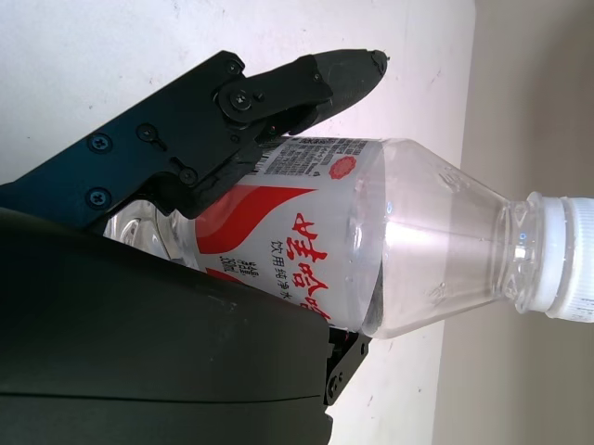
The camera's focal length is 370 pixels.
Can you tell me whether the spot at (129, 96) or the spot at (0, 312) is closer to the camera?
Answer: spot at (0, 312)
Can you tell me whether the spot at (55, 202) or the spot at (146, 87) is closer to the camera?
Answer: spot at (55, 202)
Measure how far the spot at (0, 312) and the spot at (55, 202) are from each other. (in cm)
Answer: 2.3
